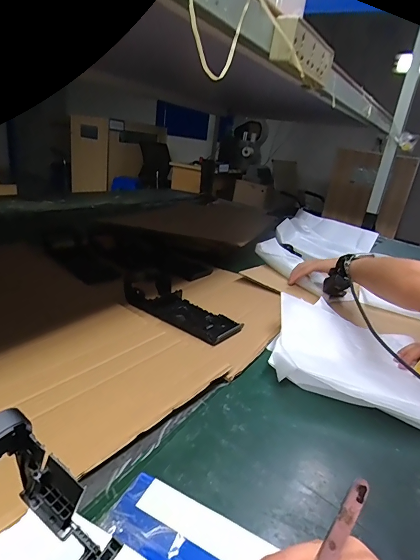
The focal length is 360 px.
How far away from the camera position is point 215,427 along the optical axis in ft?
1.283

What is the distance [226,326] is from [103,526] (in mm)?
353

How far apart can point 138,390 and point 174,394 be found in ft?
0.140

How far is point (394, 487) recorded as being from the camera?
1.195ft

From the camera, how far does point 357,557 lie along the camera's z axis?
0.489 ft

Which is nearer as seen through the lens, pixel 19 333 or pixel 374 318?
pixel 19 333

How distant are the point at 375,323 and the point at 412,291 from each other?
0.962ft

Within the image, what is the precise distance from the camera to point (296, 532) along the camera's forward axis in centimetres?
30.1

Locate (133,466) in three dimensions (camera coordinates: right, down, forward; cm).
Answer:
(-7.1, 17.2, 33.1)

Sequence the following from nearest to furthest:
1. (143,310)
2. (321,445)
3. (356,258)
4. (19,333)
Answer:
(321,445) < (19,333) < (143,310) < (356,258)

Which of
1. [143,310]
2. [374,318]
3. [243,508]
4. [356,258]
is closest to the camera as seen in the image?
[243,508]

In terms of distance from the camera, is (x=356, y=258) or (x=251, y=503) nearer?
(x=251, y=503)

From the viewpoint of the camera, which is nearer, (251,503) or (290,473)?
(251,503)

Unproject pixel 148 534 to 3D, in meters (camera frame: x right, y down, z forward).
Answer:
(-0.046, 0.191, 0.271)

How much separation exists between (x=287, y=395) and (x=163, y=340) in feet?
0.616

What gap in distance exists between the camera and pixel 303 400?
46.4 cm

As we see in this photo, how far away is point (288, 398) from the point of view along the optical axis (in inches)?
18.11

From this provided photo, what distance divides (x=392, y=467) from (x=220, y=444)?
19.0cm

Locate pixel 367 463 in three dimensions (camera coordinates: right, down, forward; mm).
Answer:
(169, 196, 386)

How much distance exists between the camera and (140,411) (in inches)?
15.15

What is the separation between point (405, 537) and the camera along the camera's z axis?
31.7cm

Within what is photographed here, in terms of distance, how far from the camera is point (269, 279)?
2.694 feet

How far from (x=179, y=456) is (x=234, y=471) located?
55mm
